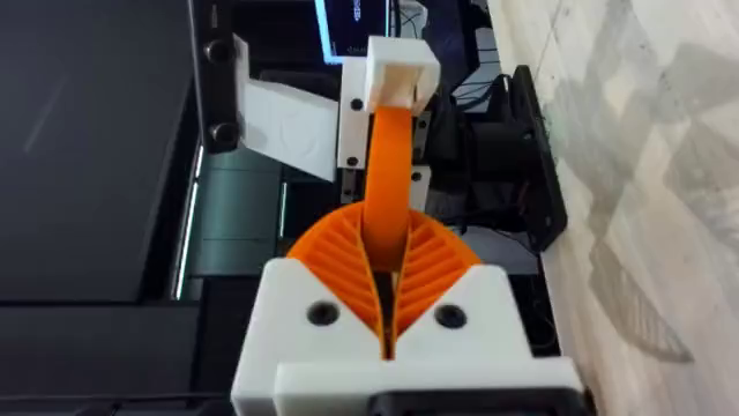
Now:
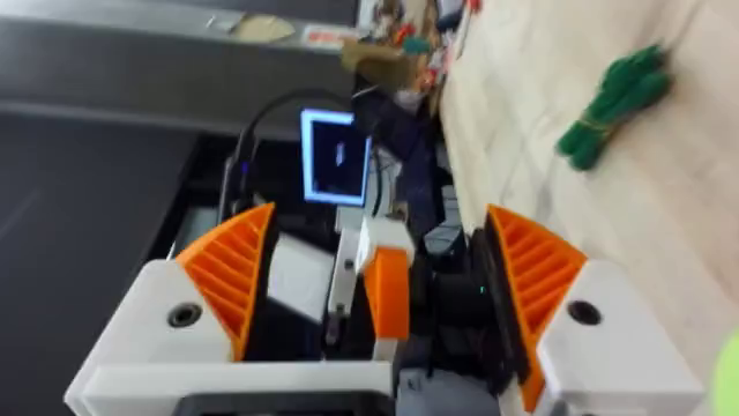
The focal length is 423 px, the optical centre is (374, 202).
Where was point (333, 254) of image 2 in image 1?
[340, 103]
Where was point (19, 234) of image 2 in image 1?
[49, 124]
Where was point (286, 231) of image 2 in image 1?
[282, 79]
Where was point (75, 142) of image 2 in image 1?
[78, 23]
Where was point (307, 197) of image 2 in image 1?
[327, 60]
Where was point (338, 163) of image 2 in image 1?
[357, 19]
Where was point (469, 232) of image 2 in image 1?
[509, 73]
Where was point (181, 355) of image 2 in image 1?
on the gripper
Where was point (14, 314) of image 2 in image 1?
[67, 200]
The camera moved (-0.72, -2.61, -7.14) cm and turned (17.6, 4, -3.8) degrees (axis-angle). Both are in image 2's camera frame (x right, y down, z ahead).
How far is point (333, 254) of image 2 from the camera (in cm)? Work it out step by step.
Match in image 1: (340, 103)
Lens distortion: small
Without the rotation = (340, 103) rotated by (-17.6, -4, 3.8) degrees = (313, 231)
Shift in y = 231 − 254 = -23 px
Pixels from centre = 231 − 202 = 29 px
Depth = (focal length × move down − pixels from centre × move ahead) ÷ shift = (423 × (-2.61) − 29 × (-7.14)) ÷ (-23) = (-1104.03 − (-207.06)) ÷ (-23) = -896.97 ÷ (-23) = 39.0 cm
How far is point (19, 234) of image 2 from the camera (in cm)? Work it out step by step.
Match in image 1: (49, 124)
Lens distortion: small
Without the rotation = (49, 124) rotated by (-17.6, -4, 3.8) degrees = (8, 231)
Shift in x = 8 − 19 = -11 px
Pixels from centre = 8 − 374 = -366 px
Depth = (focal length × move right − pixels from centre × move ahead) ÷ shift = (423 × (-0.72) − (-366) × (-7.14)) ÷ (-11) = (-304.56 − 2613.24) ÷ (-11) = -2917.8 ÷ (-11) = 265.3 cm
